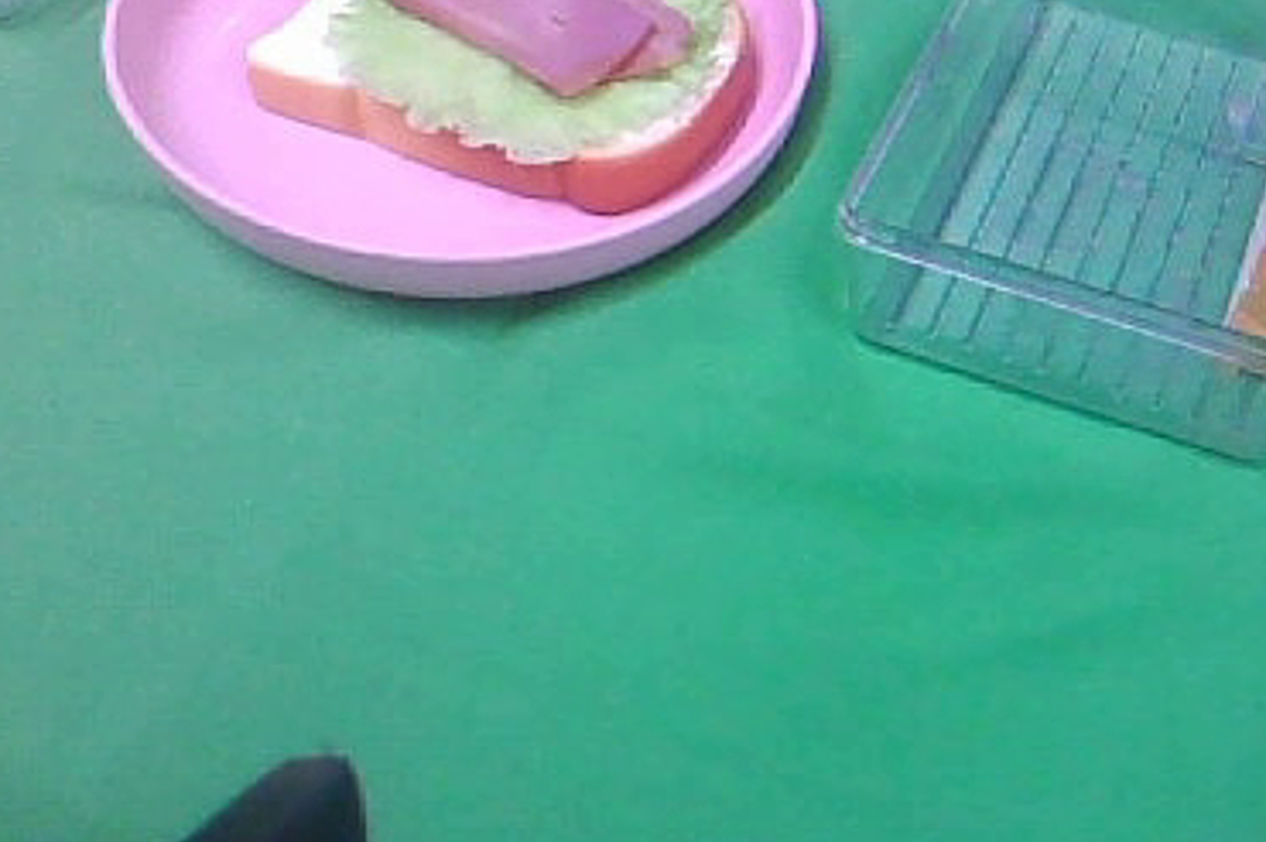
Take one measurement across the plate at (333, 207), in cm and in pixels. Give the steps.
True size ≈ 20.2 cm
Edges: (104, 56), (812, 56)
Size in the image = 812 - 104 = 708 px
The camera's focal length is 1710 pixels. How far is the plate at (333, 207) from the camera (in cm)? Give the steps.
Depth = focal length × true size / size in the image = 1710 × 20.2 / 708 = 48.8 cm
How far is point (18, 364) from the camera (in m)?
0.447
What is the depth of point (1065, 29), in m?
0.567
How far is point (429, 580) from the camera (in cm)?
41.2
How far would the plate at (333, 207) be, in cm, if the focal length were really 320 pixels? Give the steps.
Depth = focal length × true size / size in the image = 320 × 20.2 / 708 = 9.1 cm
